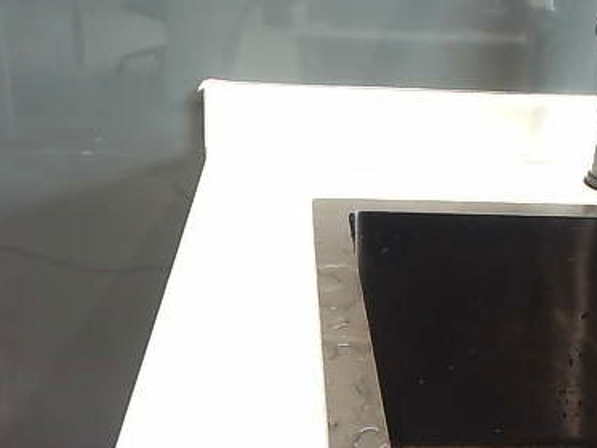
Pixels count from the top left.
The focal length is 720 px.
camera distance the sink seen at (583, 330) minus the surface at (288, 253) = 8.6 centimetres
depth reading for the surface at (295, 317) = 36.2 centimetres
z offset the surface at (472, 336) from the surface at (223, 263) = 10.0 centimetres
